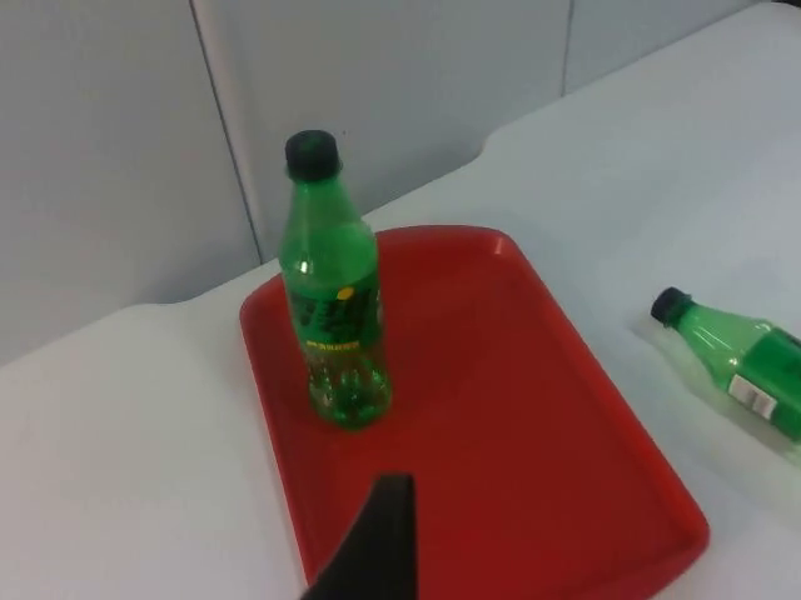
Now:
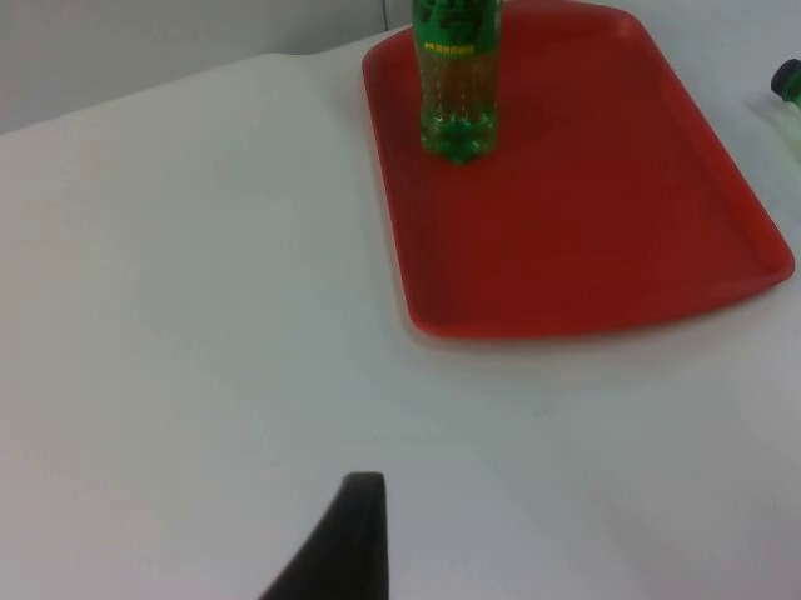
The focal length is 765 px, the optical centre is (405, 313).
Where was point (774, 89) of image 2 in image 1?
[654, 315]
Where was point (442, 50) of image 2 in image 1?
[326, 347]
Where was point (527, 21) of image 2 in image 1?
[404, 250]
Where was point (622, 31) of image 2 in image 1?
[498, 250]
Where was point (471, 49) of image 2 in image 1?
[356, 344]
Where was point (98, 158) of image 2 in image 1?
out of view
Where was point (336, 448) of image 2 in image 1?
out of view
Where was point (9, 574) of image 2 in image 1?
out of view
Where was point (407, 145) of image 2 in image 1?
[298, 412]
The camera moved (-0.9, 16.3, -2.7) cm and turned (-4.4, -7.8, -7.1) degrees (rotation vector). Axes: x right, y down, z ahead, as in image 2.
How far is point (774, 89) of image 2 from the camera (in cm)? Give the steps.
In image 1: (654, 315)
Lens distortion: small
Corrected for the turn = (654, 315) rotated by (4.4, 7.8, 7.1) degrees = (777, 294)
Disparity in y = 294 - 89 = 205 px
Pixels from centre = 294 - 313 = -19 px
Depth = (focal length × move down - pixels from centre × move ahead) / disparity = (765 × 16.3 - (-19) × (-2.7)) / 205 = (12469.5 - 51.3) / 205 = 12418.2 / 205 = 60.6 cm
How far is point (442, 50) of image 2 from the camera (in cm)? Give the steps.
In image 1: (326, 347)
Lens distortion: small
Corrected for the turn = (326, 347) rotated by (4.4, 7.8, 7.1) degrees = (430, 285)
Disparity in y = 285 - 50 = 235 px
Pixels from centre = 285 - 313 = -28 px
Depth = (focal length × move down - pixels from centre × move ahead) / disparity = (765 × 16.3 - (-28) × (-2.7)) / 235 = (12469.5 - 75.6) / 235 = 12393.9 / 235 = 52.7 cm
